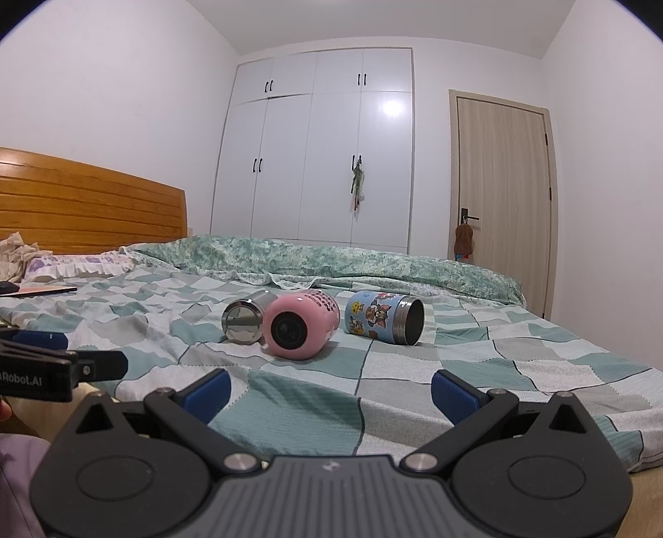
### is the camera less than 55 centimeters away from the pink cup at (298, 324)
Yes.

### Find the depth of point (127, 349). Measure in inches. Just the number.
11.7

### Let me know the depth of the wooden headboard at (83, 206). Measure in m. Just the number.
1.161

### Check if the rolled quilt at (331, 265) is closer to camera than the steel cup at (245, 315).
No.

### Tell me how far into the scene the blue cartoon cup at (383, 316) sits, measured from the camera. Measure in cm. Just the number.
44.9

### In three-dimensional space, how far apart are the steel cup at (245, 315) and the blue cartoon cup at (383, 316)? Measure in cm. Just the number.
19.7

